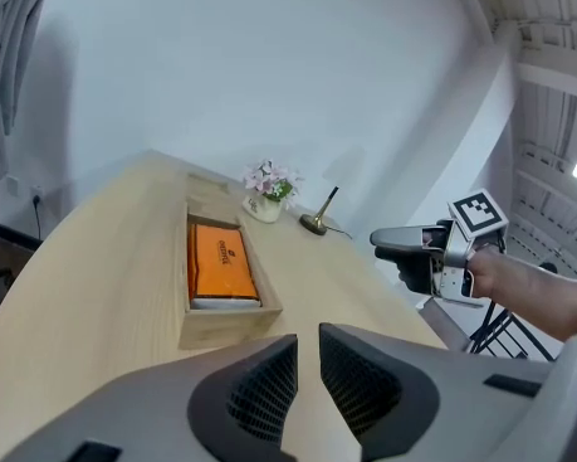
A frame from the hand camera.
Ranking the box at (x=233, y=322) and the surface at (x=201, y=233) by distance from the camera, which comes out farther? The surface at (x=201, y=233)
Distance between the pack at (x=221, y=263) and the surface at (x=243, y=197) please About 50.4 cm
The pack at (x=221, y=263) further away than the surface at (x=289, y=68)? No
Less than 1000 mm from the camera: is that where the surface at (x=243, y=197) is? Yes
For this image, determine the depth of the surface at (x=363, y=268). About 71.6 cm
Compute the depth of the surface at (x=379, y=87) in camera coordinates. About 79.0 cm
